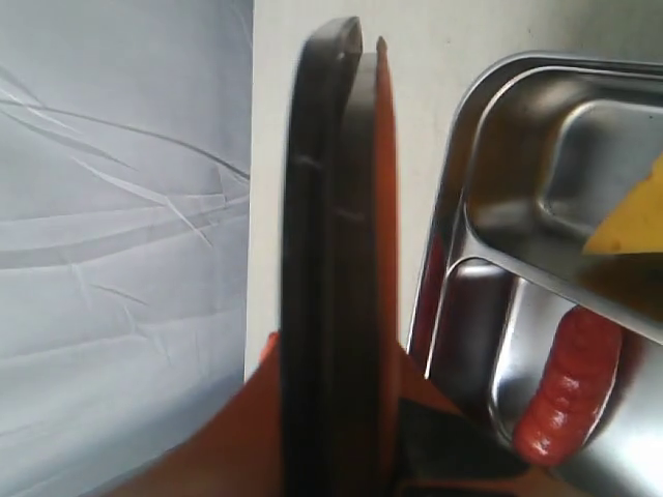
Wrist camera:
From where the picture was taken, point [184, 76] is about 59 centimetres away.
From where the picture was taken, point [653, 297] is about 19 centimetres away.
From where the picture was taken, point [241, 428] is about 7 centimetres away.
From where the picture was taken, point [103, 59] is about 54 centimetres away.
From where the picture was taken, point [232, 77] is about 62 centimetres away.
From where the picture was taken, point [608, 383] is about 23 centimetres away.
